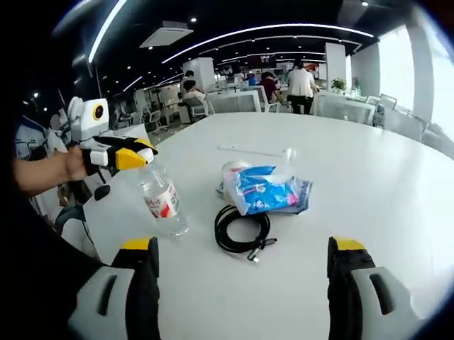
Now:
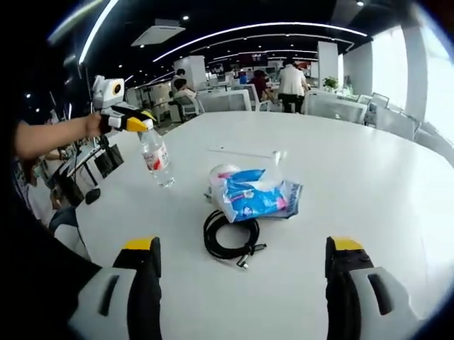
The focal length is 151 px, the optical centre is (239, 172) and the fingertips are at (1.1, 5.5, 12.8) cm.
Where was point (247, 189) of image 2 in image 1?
[259, 183]
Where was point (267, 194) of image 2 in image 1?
[278, 189]
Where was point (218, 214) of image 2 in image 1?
[229, 209]
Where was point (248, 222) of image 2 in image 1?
[259, 215]
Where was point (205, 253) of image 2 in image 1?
[216, 247]
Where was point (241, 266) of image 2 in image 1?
[251, 260]
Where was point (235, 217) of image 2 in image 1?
[247, 209]
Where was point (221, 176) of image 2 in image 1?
[234, 170]
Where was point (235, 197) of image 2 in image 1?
[248, 191]
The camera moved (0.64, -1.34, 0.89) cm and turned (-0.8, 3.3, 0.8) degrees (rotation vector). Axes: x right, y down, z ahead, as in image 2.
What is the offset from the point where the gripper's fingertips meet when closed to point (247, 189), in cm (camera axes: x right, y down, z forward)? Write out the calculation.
Match in image 1: (259, 183)
Lens distortion: small
With the camera's turn undone = (259, 183) rotated by (0.8, -3.3, -0.8) degrees = (250, 181)
Parallax in y = 181 − 189 = -8 px, too small to triangulate
Depth by eye ≈ 24.9 cm
Right of the camera = (x − centre x) × depth / focal length = (247 − 239) × 24.9 / 151 = 1.3 cm
Down from the camera = (y − centre y) × depth / focal length = (189 − 172) × 24.9 / 151 = 2.8 cm
From the fingertips = (right, down, depth) − fingertips = (1.3, 2.8, 24.9) − (1.1, 5.5, 12.8) = (0.2, -2.7, 12.1) cm
Between the fingers? no
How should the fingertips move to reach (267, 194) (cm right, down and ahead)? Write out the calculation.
Match in image 1: (278, 189)
Lens distortion: small
With the camera's turn undone = (278, 189) rotated by (0.8, -3.3, -0.8) degrees = (269, 186)
Parallax in y = 186 − 194 = -8 px, too small to triangulate
Depth by eye ≈ 28.0 cm
Right of the camera = (x − centre x) × depth / focal length = (267 − 239) × 28.0 / 151 = 5.2 cm
Down from the camera = (y − centre y) × depth / focal length = (194 − 172) × 28.0 / 151 = 4.1 cm
From the fingertips = (right, down, depth) − fingertips = (5.2, 4.1, 28.0) − (1.1, 5.5, 12.8) = (4.1, -1.4, 15.2) cm
Between the fingers? no
